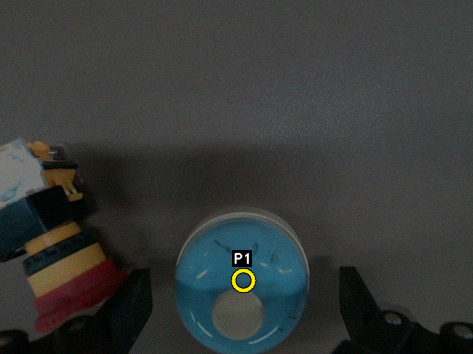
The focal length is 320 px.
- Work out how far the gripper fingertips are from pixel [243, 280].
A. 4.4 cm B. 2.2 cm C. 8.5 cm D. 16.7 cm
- A
